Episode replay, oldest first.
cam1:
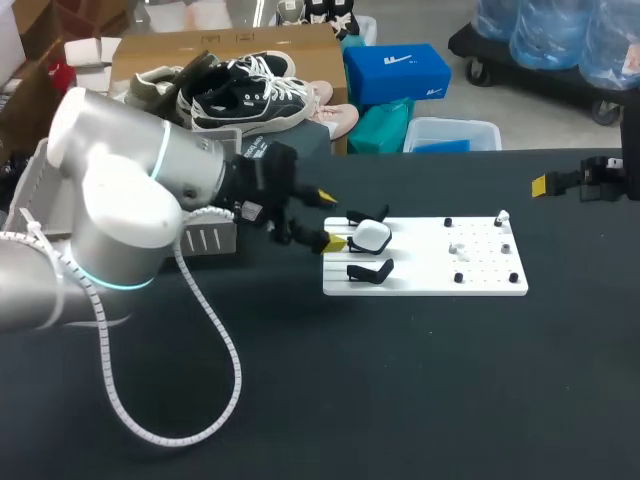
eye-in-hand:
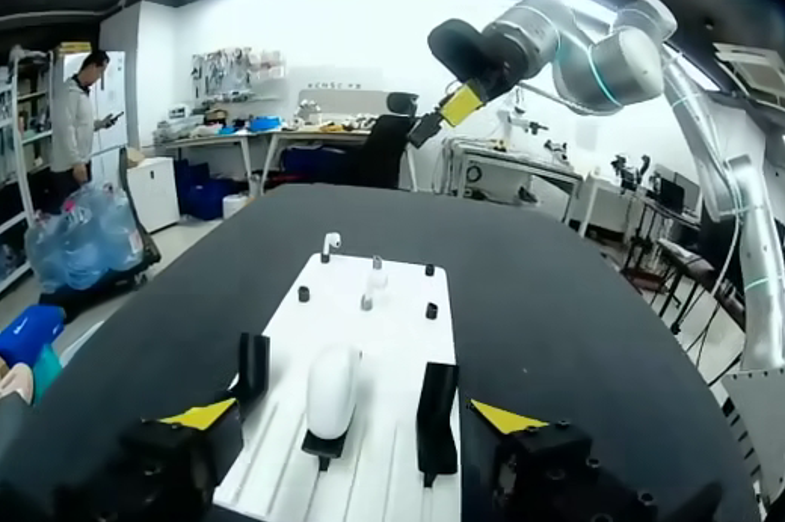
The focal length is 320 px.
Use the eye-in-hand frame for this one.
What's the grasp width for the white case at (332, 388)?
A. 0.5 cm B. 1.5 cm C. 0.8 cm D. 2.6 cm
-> D.
